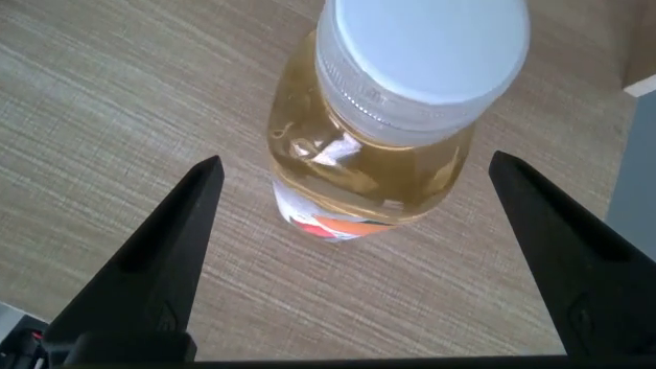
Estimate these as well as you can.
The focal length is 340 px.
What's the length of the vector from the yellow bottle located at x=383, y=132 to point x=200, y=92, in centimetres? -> ~19.9 cm
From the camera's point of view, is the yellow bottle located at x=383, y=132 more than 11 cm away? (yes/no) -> no
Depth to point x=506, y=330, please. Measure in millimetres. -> It's roughly 237 mm from the lens.
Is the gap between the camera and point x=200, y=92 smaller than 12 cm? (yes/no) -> no
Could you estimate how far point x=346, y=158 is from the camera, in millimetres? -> 84 mm or so.
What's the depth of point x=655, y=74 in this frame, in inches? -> Close to 10.5 in.
